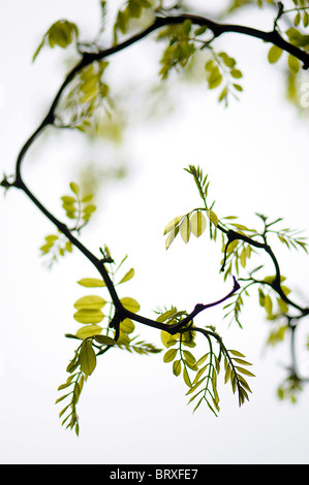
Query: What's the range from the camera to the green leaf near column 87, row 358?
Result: Maybe 523 millimeters.
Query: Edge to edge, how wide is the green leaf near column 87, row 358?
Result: I'd estimate 15 millimeters.
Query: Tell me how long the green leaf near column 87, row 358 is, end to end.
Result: It measures roughly 33 millimeters.
